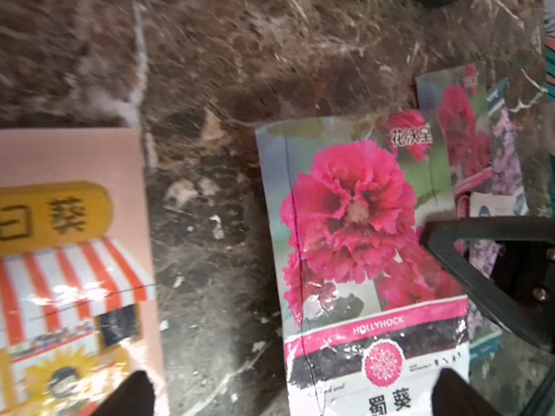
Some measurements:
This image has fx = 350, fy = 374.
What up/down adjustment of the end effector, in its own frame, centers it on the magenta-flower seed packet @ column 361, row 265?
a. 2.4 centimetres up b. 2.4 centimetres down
b. 2.4 centimetres down
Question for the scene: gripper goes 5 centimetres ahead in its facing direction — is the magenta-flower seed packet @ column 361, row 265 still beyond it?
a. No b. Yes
b. Yes
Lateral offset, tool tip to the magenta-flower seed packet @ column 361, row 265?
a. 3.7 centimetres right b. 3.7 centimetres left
a. 3.7 centimetres right
